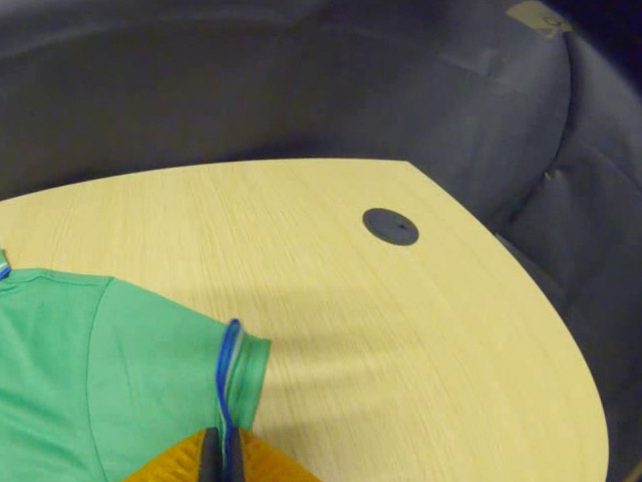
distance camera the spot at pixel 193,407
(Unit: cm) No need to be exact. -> 13
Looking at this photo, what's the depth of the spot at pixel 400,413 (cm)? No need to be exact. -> 15
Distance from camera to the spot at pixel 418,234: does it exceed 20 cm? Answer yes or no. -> yes
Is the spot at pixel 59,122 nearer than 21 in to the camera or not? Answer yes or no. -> yes
